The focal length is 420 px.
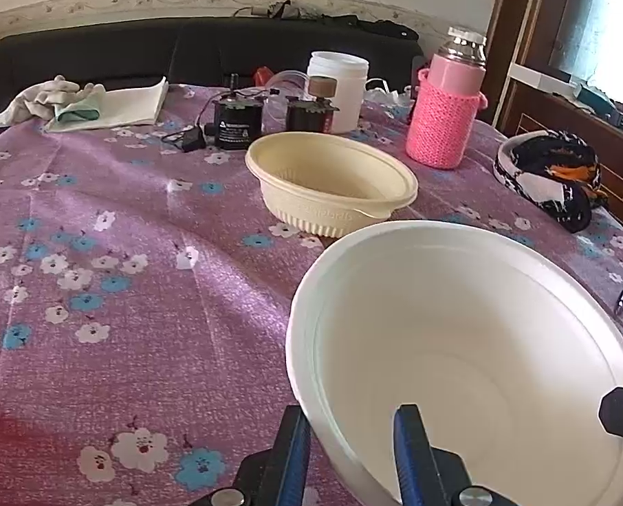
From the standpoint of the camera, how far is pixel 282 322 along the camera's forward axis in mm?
242

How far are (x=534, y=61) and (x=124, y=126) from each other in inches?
58.29

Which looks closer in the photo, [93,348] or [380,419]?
[380,419]

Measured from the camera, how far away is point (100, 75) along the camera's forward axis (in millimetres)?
1316

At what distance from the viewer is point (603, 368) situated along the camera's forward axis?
5.96 inches

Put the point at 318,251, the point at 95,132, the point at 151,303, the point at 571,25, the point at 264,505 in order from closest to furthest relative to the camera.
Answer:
the point at 264,505, the point at 151,303, the point at 318,251, the point at 95,132, the point at 571,25

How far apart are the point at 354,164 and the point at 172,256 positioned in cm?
20.1

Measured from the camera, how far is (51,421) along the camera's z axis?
0.17 meters

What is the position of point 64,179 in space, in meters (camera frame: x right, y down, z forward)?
(-0.260, -0.085, 0.388)

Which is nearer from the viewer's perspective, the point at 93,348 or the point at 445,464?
the point at 445,464

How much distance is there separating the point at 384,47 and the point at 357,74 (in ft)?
3.82

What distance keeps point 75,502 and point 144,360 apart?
0.09 m

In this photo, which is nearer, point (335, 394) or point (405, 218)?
point (335, 394)

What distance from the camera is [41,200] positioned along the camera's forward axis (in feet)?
1.09

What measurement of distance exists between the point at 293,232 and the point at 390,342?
0.18m

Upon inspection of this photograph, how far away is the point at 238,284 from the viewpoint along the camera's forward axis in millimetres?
262

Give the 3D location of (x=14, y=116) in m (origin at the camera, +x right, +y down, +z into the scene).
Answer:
(-0.465, -0.228, 0.518)

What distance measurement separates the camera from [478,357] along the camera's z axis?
0.18 metres

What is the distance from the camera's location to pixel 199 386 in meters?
0.20

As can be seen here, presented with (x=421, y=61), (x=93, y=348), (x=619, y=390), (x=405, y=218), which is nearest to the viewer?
(x=619, y=390)

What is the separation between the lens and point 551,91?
118.7cm

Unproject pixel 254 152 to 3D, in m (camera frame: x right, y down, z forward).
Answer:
(-0.048, -0.084, 0.345)

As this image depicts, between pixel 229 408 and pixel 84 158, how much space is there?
37.6 cm
